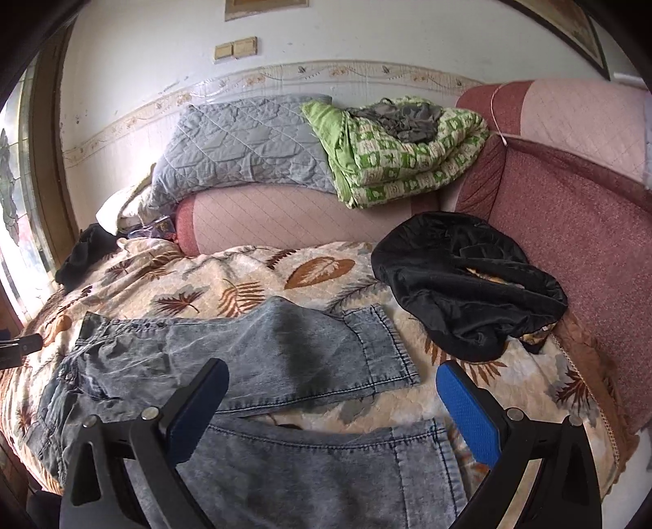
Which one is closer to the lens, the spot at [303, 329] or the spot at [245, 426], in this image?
The spot at [245, 426].
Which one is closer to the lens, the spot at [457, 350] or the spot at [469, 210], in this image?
The spot at [457, 350].
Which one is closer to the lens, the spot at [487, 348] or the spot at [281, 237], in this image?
The spot at [487, 348].
